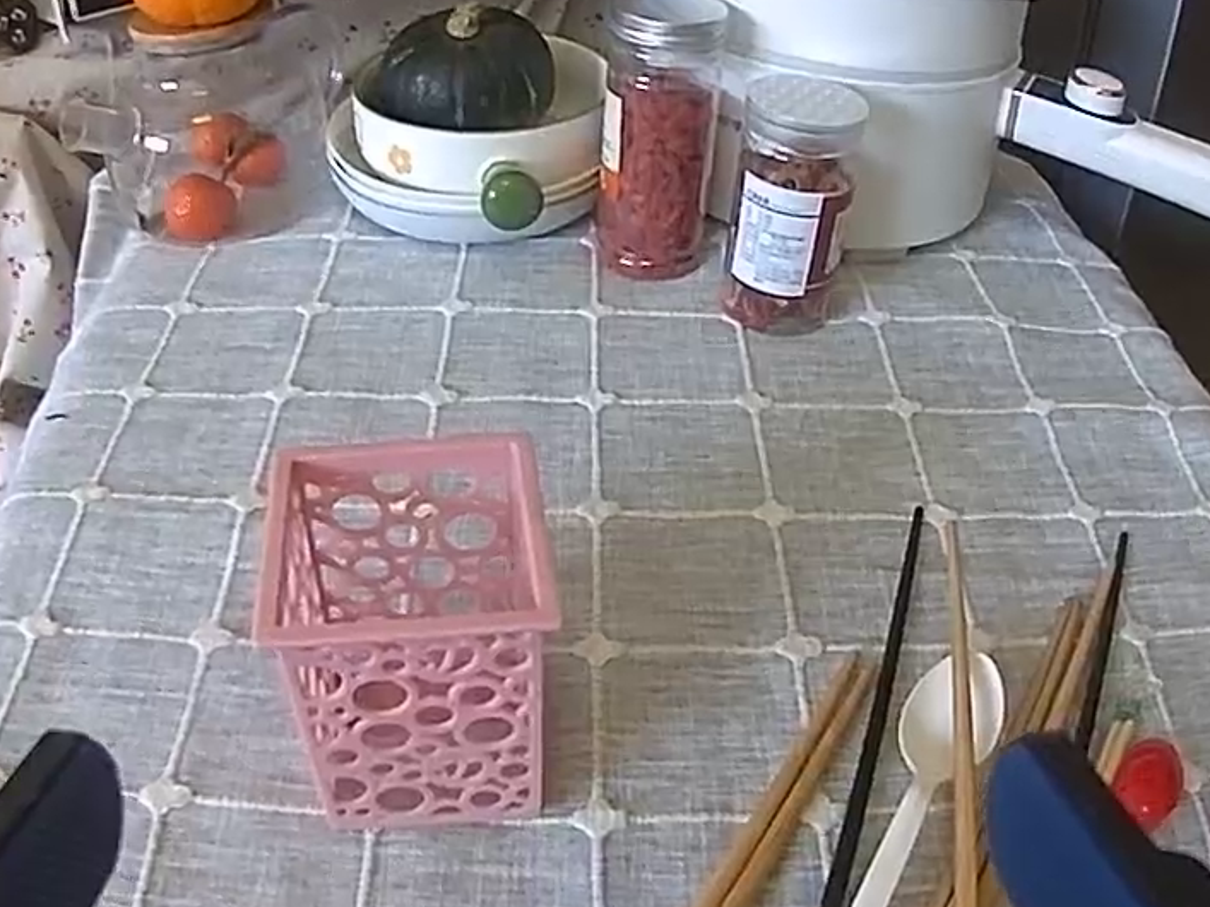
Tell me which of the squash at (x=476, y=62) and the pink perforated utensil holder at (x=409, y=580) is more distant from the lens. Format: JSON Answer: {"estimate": "squash"}
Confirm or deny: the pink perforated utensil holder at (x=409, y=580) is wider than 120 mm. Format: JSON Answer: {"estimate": false}
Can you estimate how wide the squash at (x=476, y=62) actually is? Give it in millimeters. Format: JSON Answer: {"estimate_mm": 97}
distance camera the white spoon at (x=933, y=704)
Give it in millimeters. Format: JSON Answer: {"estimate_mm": 338}
